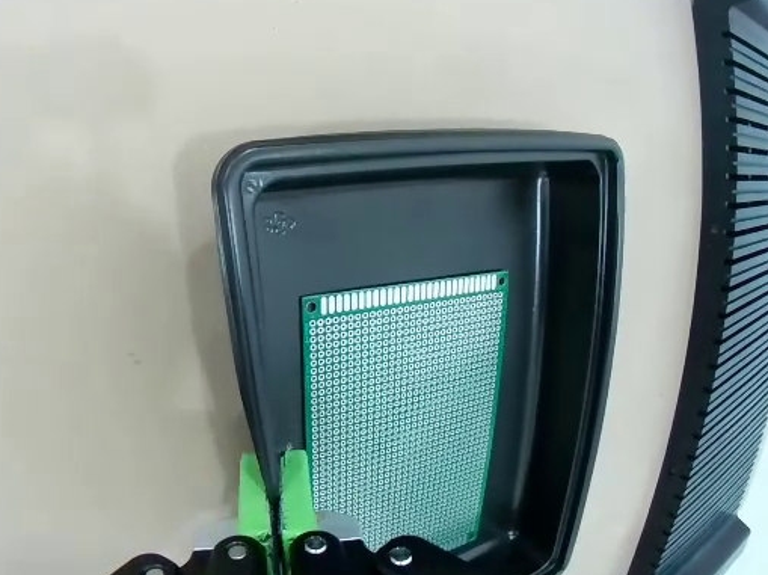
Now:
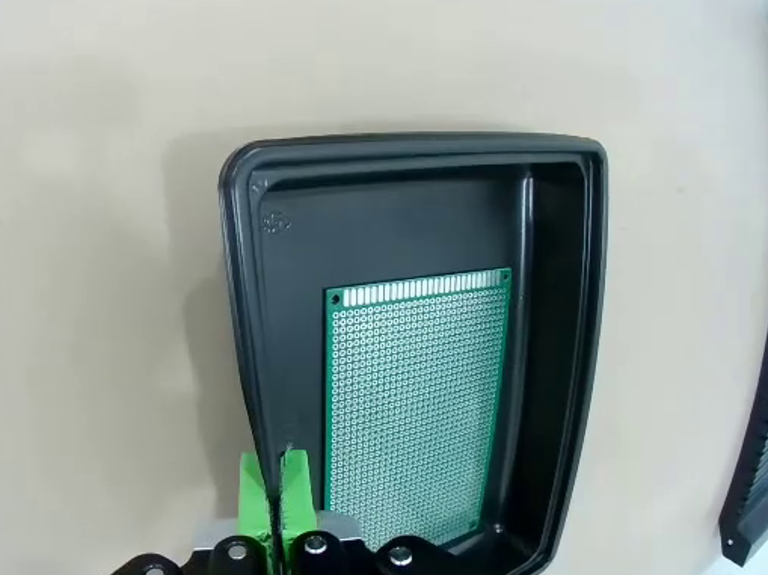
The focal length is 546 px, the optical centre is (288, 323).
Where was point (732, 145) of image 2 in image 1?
hidden
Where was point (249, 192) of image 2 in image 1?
moved
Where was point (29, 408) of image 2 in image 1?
out of view
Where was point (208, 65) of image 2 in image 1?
out of view
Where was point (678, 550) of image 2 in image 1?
out of view
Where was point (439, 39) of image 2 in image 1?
out of view
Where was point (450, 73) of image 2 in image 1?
out of view
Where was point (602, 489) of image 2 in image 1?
out of view
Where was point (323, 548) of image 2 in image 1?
on the gripper
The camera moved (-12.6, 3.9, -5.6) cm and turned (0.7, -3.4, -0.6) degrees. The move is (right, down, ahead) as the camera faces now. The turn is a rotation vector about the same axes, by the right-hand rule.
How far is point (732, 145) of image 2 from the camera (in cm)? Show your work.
Match in image 1: hidden, so can't triangulate
Depth by eye ~ 24.4 cm
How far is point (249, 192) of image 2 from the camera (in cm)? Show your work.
Match in image 1: it moved, so can't triangulate
Depth by eye ~ 11.3 cm
